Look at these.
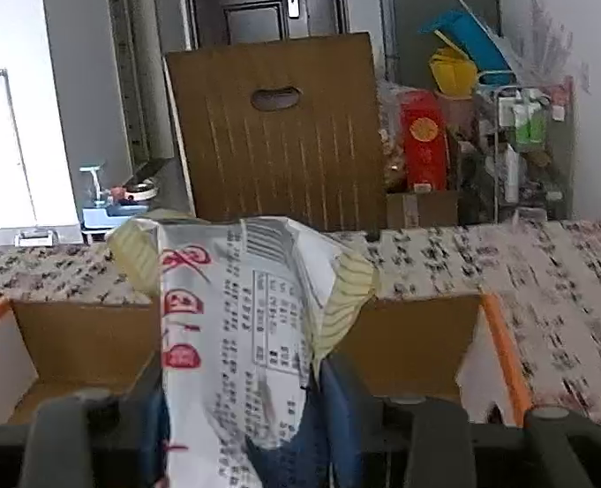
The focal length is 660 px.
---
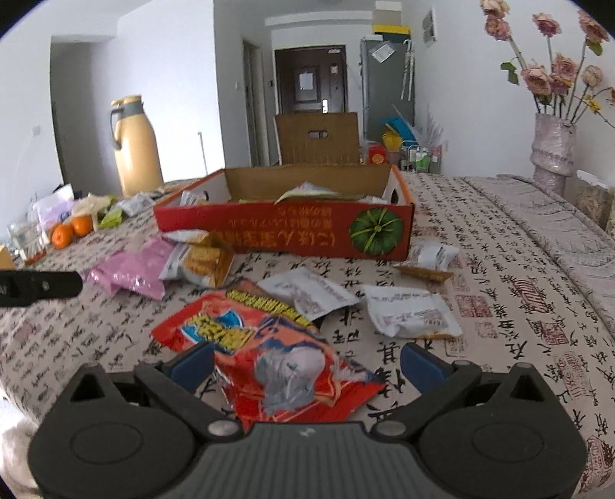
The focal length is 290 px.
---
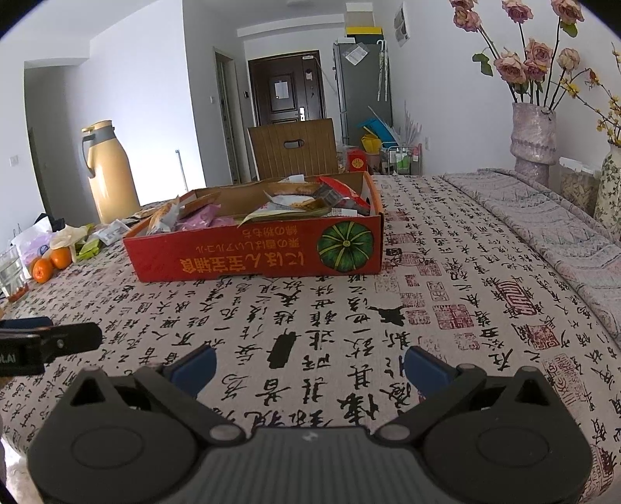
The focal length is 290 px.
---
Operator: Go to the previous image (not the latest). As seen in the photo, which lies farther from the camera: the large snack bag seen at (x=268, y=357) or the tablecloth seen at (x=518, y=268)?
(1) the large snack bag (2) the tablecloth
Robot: (2)
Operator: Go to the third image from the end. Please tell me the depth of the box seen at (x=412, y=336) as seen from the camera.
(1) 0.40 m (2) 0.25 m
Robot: (1)
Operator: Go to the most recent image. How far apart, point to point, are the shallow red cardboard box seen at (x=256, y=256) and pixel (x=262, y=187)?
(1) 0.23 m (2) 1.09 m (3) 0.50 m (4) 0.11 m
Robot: (1)
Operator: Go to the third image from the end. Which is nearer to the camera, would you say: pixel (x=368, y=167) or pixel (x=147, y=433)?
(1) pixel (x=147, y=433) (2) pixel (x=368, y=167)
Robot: (1)
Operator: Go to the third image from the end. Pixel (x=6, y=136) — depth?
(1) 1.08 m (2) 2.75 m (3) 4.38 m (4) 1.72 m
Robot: (2)
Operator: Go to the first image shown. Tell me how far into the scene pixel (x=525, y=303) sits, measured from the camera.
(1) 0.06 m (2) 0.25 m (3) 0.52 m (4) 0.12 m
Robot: (3)
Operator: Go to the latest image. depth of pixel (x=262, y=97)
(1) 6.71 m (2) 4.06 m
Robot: (2)
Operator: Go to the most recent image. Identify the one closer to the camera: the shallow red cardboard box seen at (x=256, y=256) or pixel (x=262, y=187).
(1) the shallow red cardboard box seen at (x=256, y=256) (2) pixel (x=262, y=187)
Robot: (1)
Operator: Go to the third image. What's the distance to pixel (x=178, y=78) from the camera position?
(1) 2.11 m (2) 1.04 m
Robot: (1)
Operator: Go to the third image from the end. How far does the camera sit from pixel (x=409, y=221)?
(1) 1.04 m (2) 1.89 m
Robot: (2)
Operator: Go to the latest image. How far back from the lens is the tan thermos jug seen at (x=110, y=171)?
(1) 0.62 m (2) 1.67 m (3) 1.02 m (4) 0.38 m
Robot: (1)
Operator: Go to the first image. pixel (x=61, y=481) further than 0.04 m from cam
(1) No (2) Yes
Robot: (2)
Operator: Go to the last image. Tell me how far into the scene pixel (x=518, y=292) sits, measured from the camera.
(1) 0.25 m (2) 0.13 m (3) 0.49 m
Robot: (1)
